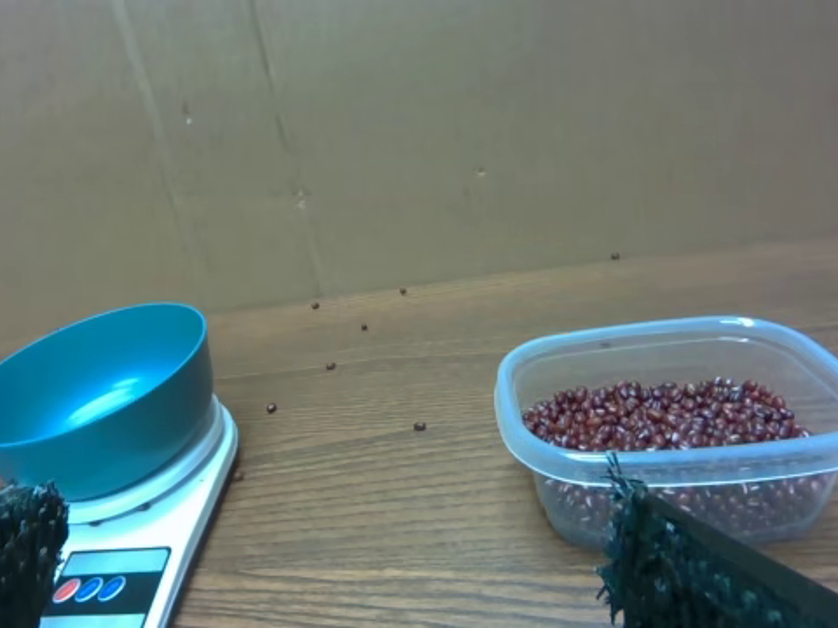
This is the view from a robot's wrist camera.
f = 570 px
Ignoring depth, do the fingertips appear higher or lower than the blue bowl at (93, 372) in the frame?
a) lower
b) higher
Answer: a
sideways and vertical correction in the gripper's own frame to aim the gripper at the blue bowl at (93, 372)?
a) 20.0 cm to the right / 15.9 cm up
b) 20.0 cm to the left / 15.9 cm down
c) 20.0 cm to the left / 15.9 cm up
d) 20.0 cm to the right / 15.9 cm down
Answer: b
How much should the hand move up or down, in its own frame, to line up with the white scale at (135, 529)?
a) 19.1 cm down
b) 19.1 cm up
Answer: a
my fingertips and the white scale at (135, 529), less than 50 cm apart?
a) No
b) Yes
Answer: b
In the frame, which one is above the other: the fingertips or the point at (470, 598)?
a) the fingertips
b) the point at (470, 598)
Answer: a
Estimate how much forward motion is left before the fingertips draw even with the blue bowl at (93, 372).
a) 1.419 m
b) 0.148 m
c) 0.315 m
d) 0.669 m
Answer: c
